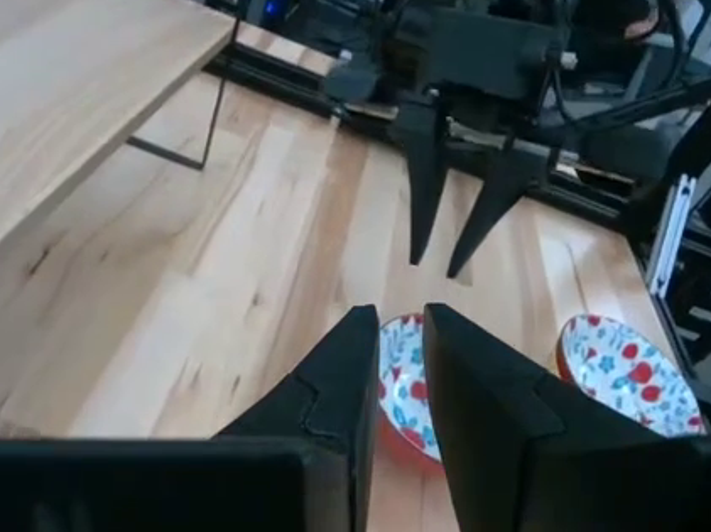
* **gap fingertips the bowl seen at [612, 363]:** 42.9 centimeters.
